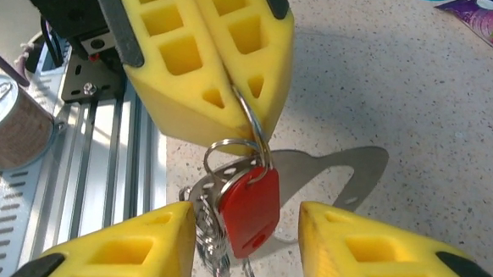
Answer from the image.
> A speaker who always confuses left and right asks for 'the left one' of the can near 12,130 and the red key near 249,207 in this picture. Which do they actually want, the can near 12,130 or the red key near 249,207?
the red key
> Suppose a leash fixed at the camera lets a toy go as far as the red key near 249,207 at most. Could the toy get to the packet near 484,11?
no
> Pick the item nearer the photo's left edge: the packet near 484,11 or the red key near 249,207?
the red key
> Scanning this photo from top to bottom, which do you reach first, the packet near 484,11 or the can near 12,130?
the packet
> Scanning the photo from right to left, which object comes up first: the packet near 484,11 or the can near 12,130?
the packet
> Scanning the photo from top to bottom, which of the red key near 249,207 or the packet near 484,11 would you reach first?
the packet
